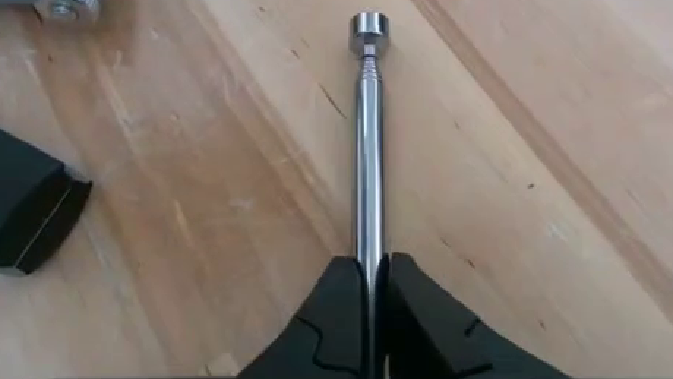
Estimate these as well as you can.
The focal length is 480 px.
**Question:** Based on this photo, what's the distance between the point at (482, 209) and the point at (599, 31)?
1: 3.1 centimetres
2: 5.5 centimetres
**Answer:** 2

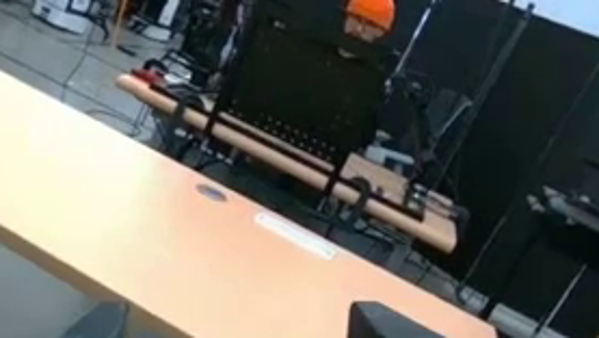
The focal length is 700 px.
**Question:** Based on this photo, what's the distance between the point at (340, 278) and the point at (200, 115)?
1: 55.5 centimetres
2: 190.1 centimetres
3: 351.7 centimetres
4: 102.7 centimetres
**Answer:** 4

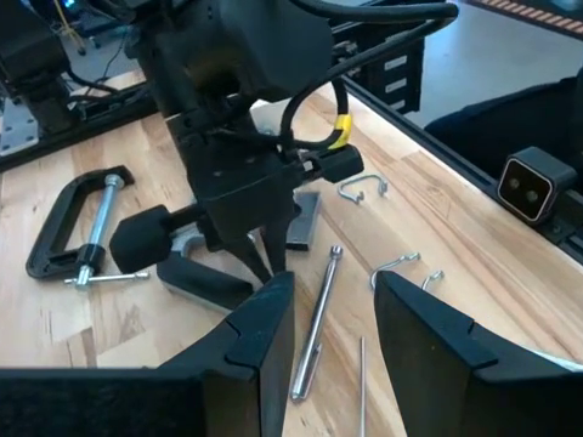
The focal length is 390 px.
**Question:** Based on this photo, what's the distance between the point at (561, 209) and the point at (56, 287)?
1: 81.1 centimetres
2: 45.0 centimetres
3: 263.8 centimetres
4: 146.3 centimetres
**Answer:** 2

